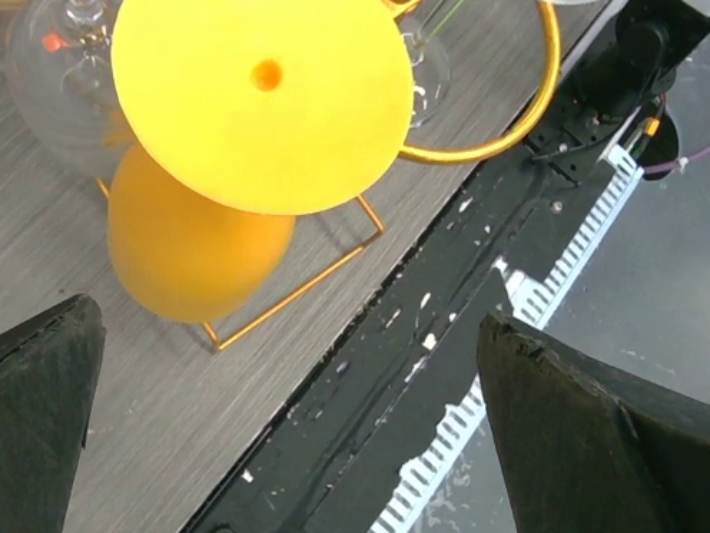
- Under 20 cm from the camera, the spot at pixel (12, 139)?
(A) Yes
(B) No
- (B)
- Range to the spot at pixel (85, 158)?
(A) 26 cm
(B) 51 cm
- (A)
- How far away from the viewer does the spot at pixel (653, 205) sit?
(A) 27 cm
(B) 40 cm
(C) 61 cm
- (C)
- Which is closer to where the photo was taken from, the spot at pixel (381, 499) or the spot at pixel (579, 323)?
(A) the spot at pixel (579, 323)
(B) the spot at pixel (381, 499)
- (B)
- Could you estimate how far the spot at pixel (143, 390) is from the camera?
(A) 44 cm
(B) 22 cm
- (A)
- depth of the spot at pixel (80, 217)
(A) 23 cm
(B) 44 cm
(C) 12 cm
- (B)
